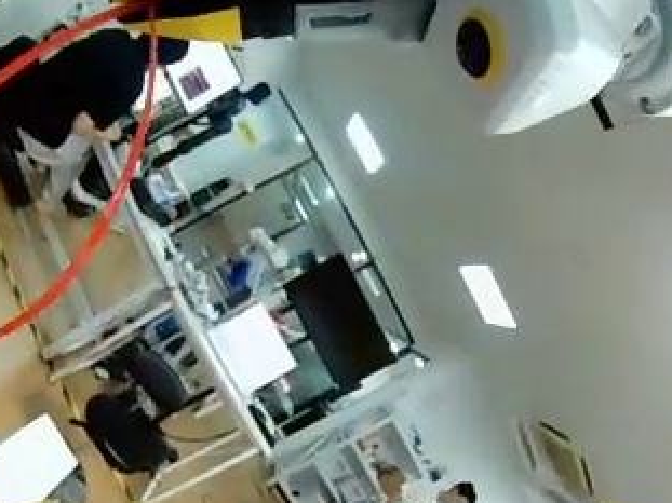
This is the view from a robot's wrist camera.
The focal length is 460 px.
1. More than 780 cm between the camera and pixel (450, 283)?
No
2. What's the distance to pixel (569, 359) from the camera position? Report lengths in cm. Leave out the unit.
284
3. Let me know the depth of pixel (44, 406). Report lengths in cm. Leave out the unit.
155
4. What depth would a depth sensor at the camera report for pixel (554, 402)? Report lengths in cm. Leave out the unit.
331
